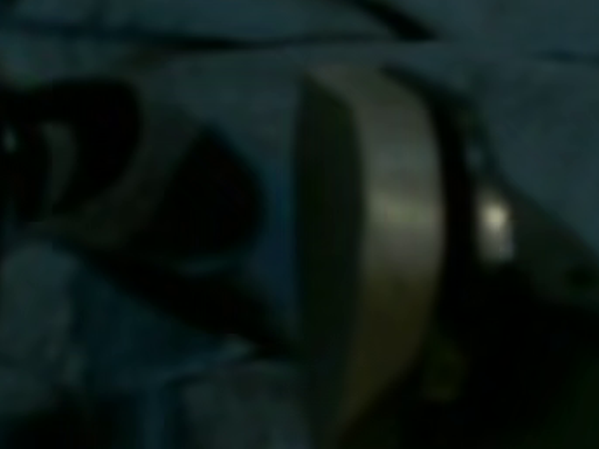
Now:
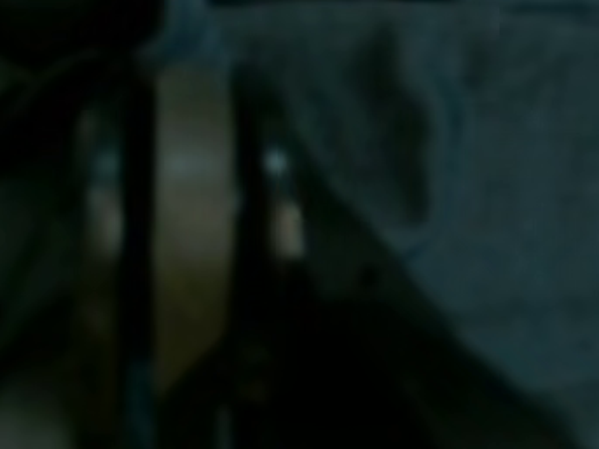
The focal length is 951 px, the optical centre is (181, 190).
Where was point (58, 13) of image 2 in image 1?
[123, 56]
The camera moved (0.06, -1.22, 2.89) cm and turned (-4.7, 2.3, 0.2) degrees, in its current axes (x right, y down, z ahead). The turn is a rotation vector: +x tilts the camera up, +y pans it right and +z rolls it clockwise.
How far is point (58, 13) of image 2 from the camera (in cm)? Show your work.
Same point in image 1: (123, 56)
Lens distortion: small
Without the rotation = (123, 56) rotated by (4.7, -2.3, -0.2) degrees = (83, -25)
Parallax in y = -25 − 13 = -38 px
Pixels from centre = -25 − 190 = -215 px
Depth = (focal length × move down − pixels from centre × move ahead) / parallax = (951 × (-1.22) − (-215) × 2.89) / (-38) = (-1160.22 − (-621.35)) / (-38) = -538.87 / (-38) = 14.2 cm
